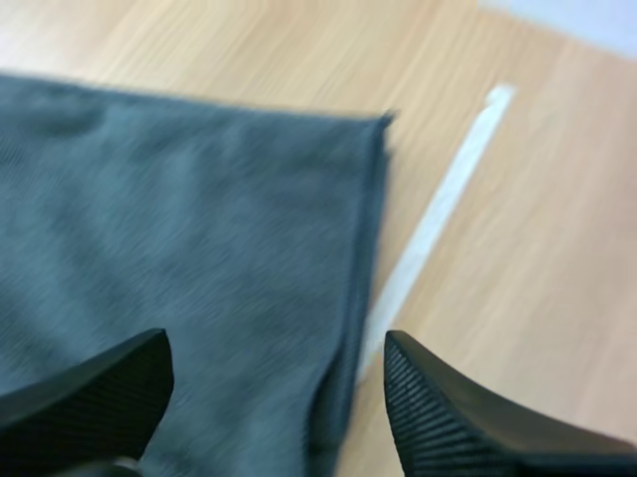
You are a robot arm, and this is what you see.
Question: Work out how far the point at 481,313 is from the camera's viewpoint. (Unit: mm) A rough figure will do.
Answer: around 182 mm

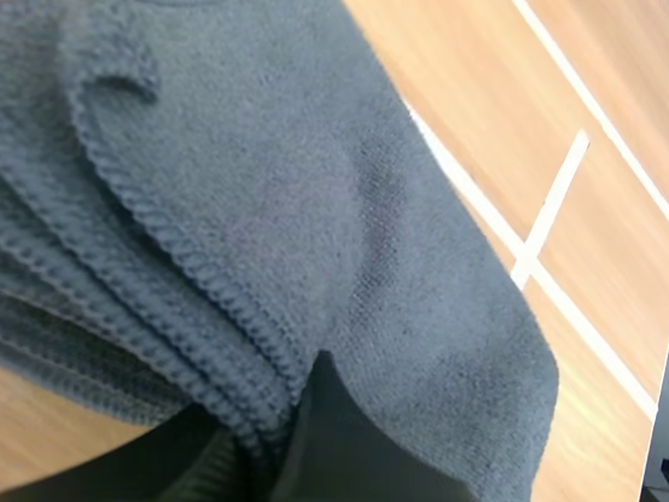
Question: Work out how far the point at 208,51 is from the camera's viewpoint. (Unit: mm) A rough figure will do.
Answer: around 156 mm

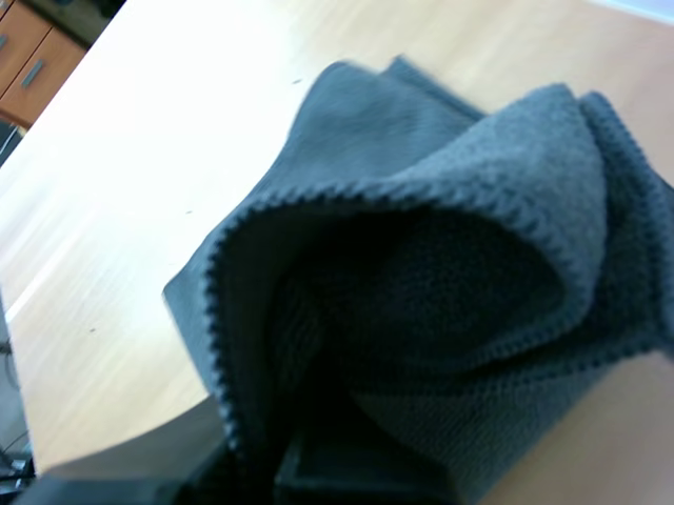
Question: Work out how far the point at 616,45 is from the camera's viewpoint. (Unit: mm) A rough figure will do.
Answer: around 183 mm

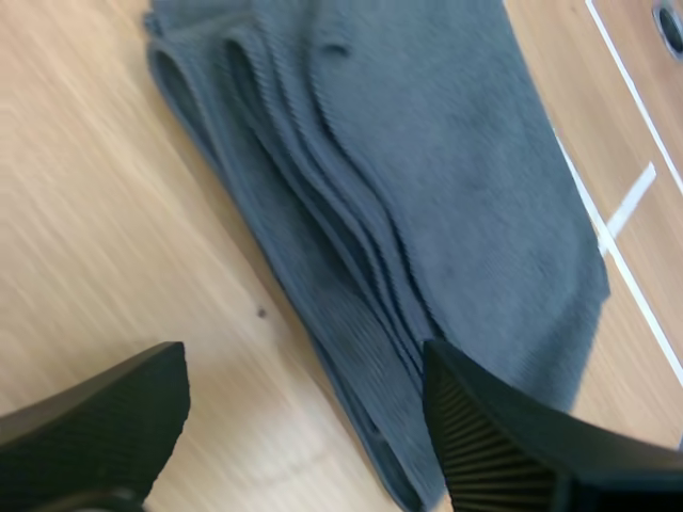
Question: Work out how far the point at 508,320 is from the camera's viewpoint. (Unit: mm) A rough figure will do.
Answer: around 191 mm

